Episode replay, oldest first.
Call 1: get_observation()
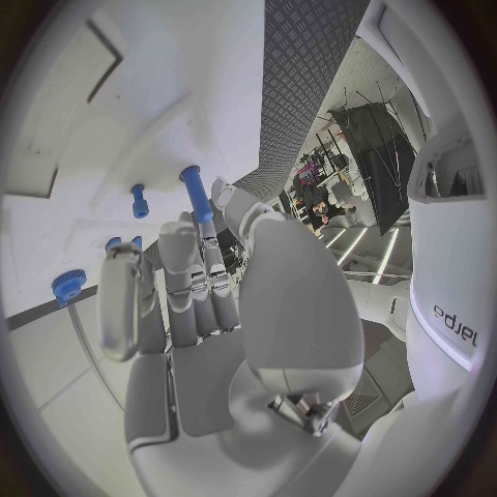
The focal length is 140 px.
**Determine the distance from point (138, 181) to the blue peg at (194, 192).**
4.9 centimetres

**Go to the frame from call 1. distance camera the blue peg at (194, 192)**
That's 11.4 centimetres.

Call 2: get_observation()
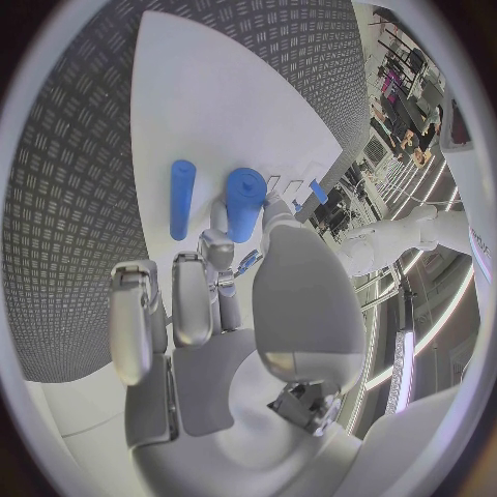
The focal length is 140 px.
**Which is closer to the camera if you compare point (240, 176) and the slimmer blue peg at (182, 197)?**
The slimmer blue peg at (182, 197), I think.

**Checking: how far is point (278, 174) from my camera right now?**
Approximately 13.5 centimetres.

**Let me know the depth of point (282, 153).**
Looks like 13.2 centimetres.

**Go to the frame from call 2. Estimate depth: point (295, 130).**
It's 11.8 centimetres away.

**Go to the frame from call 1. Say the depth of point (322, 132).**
Somewhere near 173.9 centimetres.

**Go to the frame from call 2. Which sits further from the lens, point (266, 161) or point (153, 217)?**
Point (266, 161) sits farther back.

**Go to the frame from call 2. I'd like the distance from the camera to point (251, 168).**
That's 12.3 centimetres.

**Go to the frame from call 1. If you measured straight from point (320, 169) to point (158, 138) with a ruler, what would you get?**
It's about 312.8 centimetres.

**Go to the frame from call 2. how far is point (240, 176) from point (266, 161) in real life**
Estimated: 3.8 centimetres.

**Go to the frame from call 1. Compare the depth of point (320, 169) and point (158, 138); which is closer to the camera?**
That would be point (158, 138).

